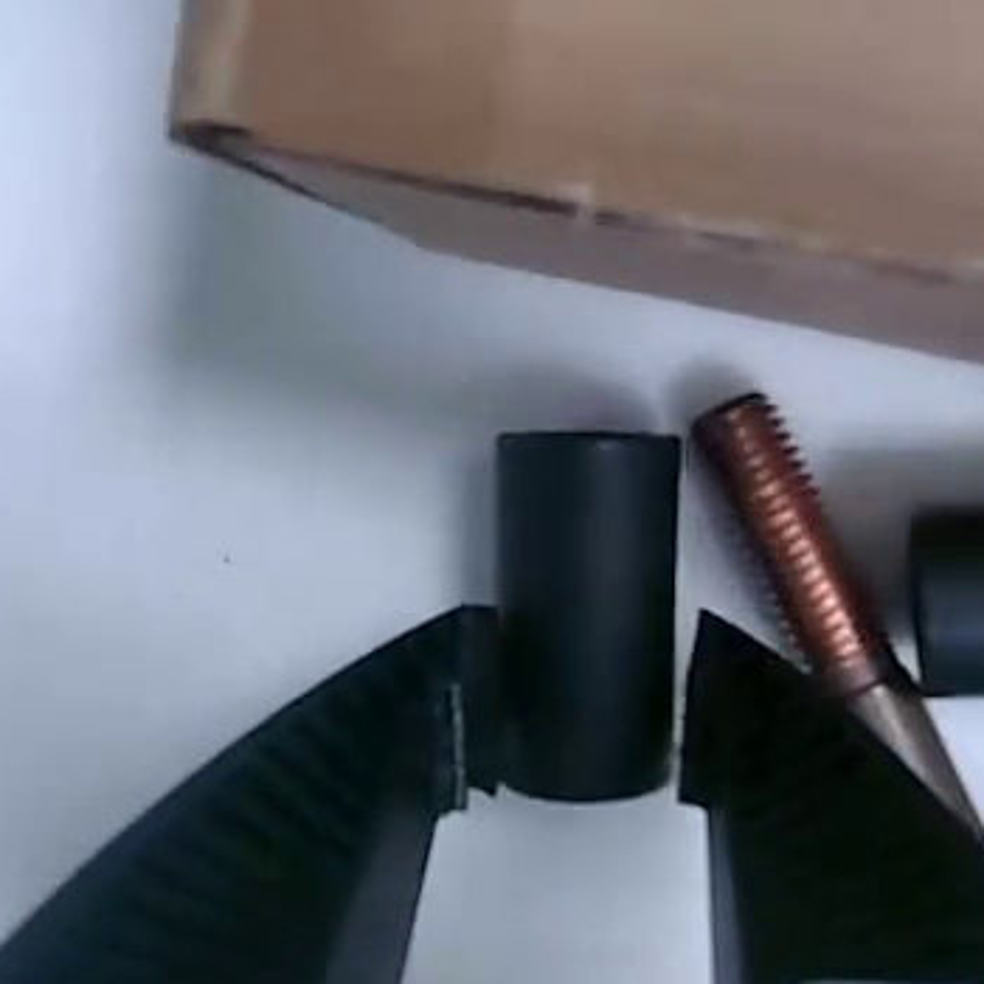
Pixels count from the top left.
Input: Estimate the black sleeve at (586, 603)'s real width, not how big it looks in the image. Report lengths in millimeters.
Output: I'd say 19 mm.
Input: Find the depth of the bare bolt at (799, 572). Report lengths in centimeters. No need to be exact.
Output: The depth is 13 cm.
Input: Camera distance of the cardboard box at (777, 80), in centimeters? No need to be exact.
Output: About 14 cm from the camera.
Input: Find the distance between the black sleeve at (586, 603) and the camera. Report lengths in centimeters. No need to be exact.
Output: Estimated at 13 cm.
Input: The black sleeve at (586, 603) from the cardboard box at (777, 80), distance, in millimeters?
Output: 60 mm
